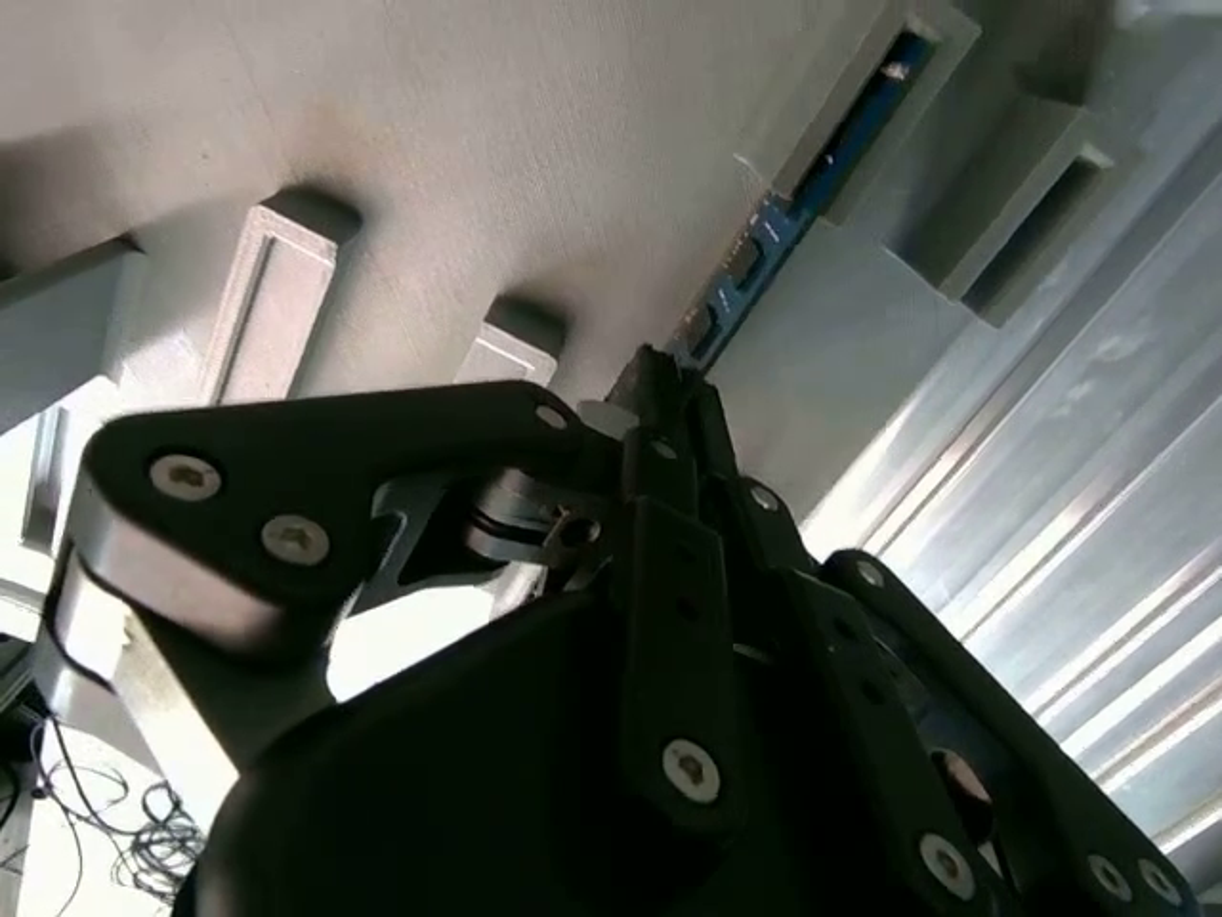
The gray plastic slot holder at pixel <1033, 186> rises 2.7 centimetres from the table.
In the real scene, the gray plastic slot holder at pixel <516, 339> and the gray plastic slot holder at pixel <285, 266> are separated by 4.7 centimetres, point to point.
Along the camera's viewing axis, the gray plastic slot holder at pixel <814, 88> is 12.2 centimetres out.
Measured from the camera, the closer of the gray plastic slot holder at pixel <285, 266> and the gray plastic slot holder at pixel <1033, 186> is the gray plastic slot holder at pixel <1033, 186>.
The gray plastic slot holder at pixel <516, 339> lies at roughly 15.3 centimetres from the camera.
